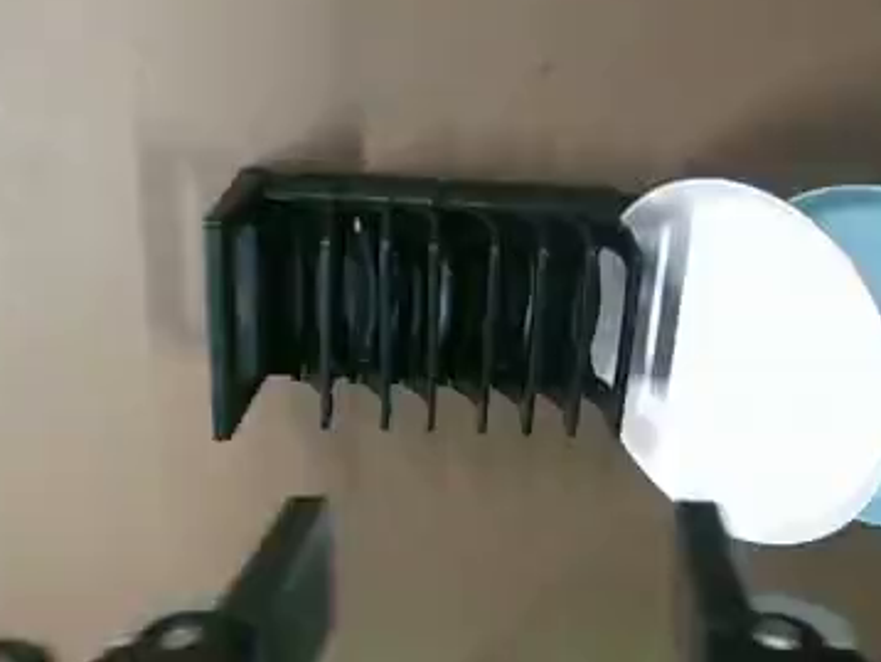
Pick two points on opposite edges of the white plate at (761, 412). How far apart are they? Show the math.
True size ≈ 18.4 cm
Edges: (760, 190), (760, 542)
Size in the image = 542 - 190 = 352 px
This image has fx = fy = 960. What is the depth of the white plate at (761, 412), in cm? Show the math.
Depth = focal length * true size / size in the image = 960 * 18.4 / 352 = 50.2 cm
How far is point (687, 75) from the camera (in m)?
0.505
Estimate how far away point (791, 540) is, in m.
0.473
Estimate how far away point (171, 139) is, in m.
0.497
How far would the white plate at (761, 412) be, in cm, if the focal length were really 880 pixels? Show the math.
Depth = focal length * true size / size in the image = 880 * 18.4 / 352 = 46.0 cm
